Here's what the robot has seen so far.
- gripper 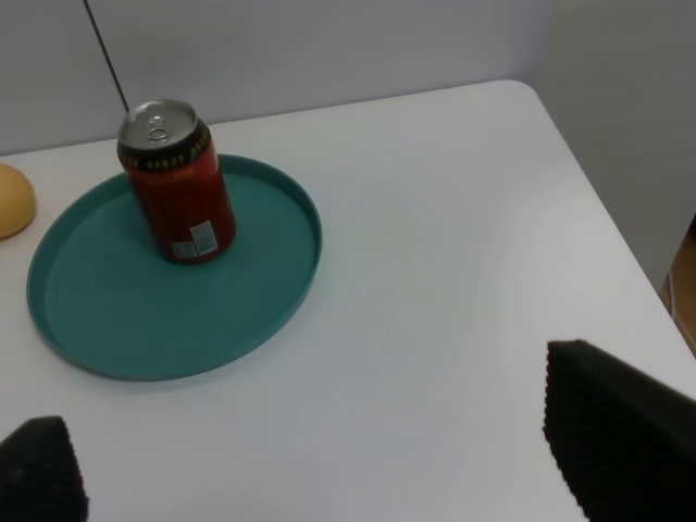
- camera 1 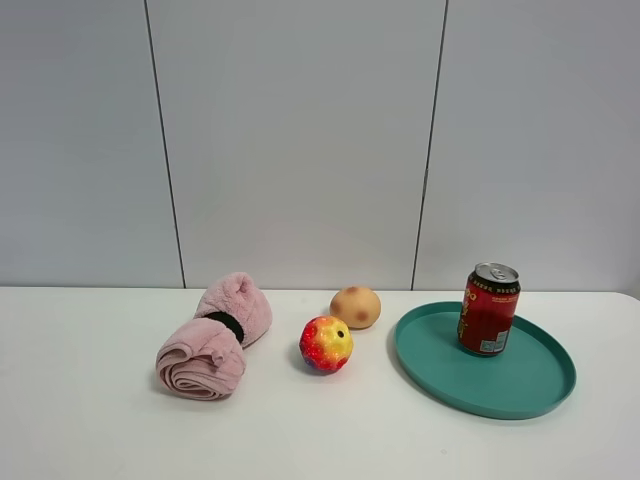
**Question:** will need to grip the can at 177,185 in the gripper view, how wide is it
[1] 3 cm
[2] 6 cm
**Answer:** [2] 6 cm

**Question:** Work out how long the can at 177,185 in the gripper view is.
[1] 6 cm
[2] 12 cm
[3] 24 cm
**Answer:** [2] 12 cm

